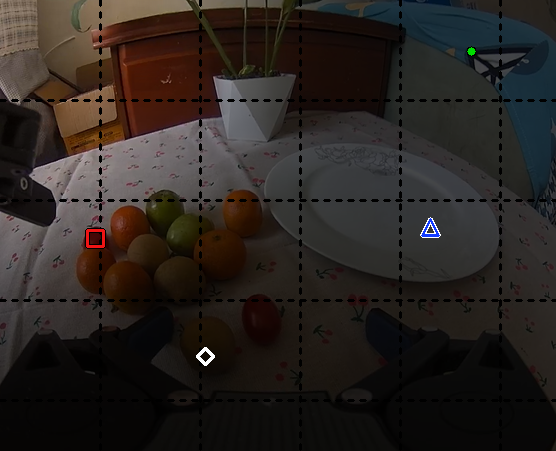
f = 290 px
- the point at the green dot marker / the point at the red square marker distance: 0.484 m.
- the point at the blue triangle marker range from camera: 0.207 m.
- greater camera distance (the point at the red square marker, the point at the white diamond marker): The point at the red square marker.
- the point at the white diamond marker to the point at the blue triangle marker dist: 0.184 m.
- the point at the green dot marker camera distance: 0.292 m.
